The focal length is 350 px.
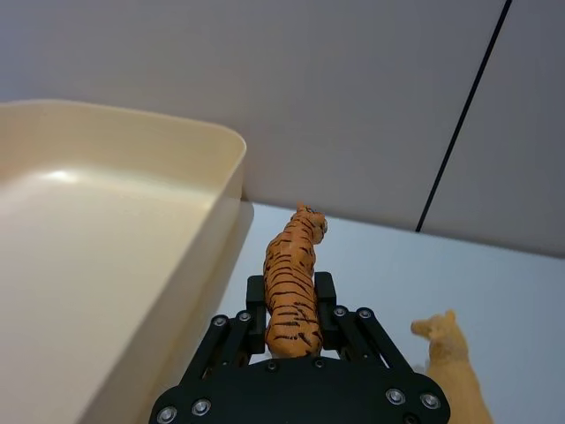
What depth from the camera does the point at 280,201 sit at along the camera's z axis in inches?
14.88

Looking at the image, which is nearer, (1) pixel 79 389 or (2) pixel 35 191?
(1) pixel 79 389

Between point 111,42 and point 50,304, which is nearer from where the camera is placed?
point 50,304

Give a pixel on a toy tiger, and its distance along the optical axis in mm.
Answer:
(291, 265), 163 mm

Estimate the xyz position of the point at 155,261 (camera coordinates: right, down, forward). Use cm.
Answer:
(-10.6, 4.2, 29.3)

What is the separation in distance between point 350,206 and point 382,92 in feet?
0.394

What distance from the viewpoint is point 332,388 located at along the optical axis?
0.105 meters

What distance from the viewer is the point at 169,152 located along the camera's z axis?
35.4cm

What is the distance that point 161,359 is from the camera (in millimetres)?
206

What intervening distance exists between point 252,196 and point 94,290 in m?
0.179

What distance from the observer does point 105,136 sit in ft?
1.171

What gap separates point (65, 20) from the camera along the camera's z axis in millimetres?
306

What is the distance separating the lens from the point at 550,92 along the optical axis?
27.2 centimetres

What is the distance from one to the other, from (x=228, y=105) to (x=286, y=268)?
21.4cm

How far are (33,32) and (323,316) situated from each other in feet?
1.197

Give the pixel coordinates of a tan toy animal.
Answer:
(450, 361)

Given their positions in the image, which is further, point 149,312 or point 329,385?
point 149,312

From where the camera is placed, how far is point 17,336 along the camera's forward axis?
0.770 feet

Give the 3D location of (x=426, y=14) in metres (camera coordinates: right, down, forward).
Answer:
(0.108, -0.148, 0.257)
